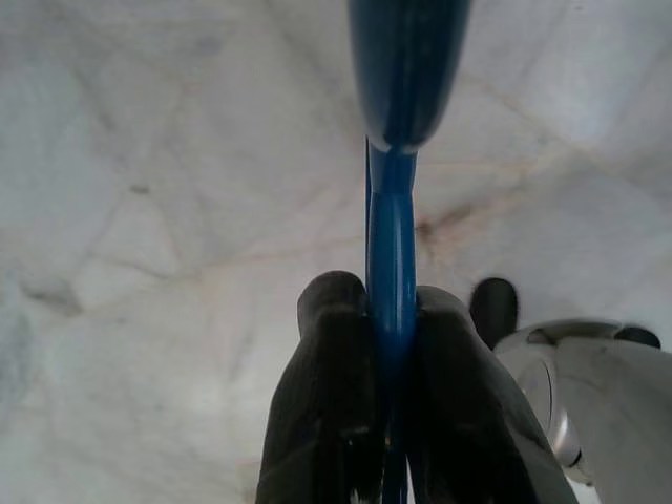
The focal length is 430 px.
Input: Quick one: depth of the surface at (183,164) (cm)? No need to be exact.
Output: 71 centimetres
Input: What's the depth to the surface at (270,126) (cm)? No need to be exact.
Output: 67 centimetres
Input: Tell me the distance from the camera to the surface at (509,103). (in cm) No need to be exact.
Output: 62 centimetres
Input: depth from camera for the surface at (327,105)
(in cm) No need to be exact.
Output: 65 centimetres
Input: i need the depth for the surface at (198,361)
(in cm) No need to be exact.
Output: 72 centimetres
